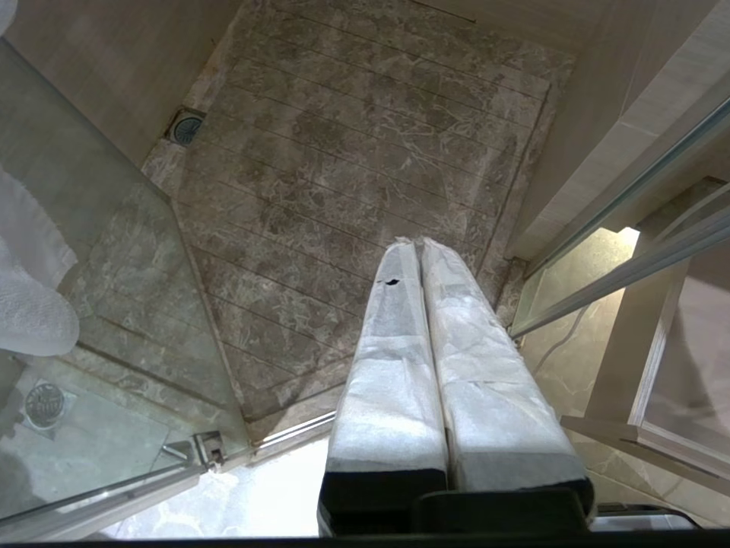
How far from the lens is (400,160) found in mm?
1118

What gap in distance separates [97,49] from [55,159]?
379 mm

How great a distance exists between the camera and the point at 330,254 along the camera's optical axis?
3.464 feet

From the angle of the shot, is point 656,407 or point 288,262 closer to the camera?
point 656,407

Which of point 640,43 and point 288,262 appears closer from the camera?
point 640,43

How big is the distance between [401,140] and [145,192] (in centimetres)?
55.2

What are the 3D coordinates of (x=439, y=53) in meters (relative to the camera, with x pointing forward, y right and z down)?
(1.188, 0.176, -0.525)

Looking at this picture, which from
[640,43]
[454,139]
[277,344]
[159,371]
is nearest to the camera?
[640,43]

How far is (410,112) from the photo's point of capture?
115.1cm

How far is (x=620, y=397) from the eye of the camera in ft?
2.204

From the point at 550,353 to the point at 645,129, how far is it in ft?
1.921

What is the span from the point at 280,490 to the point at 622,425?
638 mm

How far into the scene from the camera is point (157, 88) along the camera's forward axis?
1084 mm

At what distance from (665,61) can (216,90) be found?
0.983 m

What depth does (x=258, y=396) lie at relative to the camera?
0.989 metres

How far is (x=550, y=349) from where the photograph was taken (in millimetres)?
1021

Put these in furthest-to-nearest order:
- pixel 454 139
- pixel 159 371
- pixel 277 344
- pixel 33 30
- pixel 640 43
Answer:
1. pixel 454 139
2. pixel 277 344
3. pixel 33 30
4. pixel 159 371
5. pixel 640 43

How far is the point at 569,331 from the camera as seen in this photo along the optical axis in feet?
3.374

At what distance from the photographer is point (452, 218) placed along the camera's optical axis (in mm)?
1080

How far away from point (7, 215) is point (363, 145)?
2.823 feet

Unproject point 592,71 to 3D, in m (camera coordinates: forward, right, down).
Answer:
(0.860, 0.397, -0.352)

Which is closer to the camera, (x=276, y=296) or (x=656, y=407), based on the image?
(x=656, y=407)

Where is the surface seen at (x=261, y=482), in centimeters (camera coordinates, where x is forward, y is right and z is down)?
(96.3, -20.3, 40.7)
